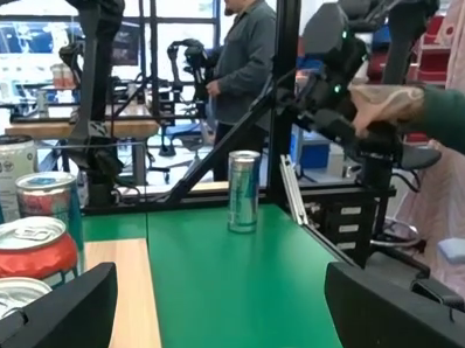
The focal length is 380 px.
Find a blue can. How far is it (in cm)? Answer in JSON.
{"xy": [47, 188], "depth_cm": 32.9}
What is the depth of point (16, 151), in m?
0.40
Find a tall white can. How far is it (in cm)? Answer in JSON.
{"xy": [8, 151], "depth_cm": 39.9}
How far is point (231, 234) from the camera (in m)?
0.69
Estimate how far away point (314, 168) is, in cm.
464.8
